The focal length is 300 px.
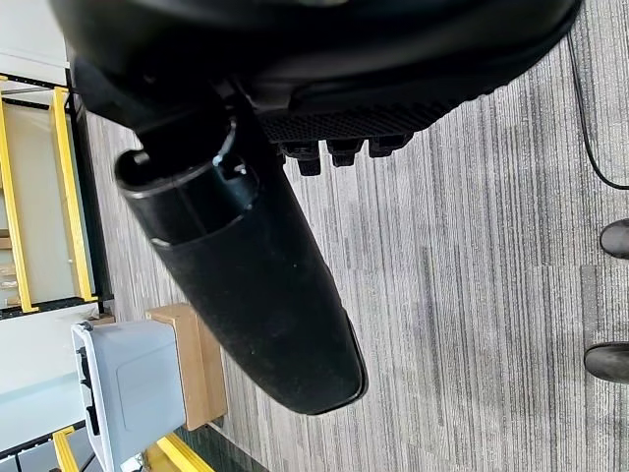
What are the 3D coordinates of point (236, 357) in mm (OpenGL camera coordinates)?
(-22, -32, -87)

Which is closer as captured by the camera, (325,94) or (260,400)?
(325,94)

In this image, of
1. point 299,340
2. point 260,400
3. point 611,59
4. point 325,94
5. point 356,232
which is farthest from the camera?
point 260,400

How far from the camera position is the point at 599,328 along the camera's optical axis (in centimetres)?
50.5

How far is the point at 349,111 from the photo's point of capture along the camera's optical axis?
0.209ft

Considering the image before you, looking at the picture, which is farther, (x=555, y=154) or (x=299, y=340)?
(x=555, y=154)

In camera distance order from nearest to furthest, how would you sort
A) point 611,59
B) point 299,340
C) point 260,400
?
point 299,340
point 611,59
point 260,400

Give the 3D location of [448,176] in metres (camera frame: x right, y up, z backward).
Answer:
(0.286, 0.146, -0.630)

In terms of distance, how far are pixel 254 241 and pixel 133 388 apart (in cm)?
141.6

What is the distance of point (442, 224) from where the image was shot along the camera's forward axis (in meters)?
0.64

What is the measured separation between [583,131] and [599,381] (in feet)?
1.41

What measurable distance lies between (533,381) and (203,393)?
1.27 meters

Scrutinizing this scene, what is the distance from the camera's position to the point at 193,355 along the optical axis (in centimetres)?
134.2

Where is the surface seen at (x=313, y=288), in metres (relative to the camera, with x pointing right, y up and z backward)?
(0.000, -0.012, -0.084)

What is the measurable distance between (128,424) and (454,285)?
1276mm

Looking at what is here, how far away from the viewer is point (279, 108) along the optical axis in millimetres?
63

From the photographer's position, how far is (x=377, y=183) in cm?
74.5

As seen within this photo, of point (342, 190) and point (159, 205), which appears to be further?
point (342, 190)

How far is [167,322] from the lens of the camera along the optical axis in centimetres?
133.5

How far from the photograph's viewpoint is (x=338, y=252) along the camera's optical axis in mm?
851

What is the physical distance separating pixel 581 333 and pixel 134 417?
1.42 metres

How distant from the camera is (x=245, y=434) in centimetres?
132.6

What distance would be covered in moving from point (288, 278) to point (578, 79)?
0.69 m
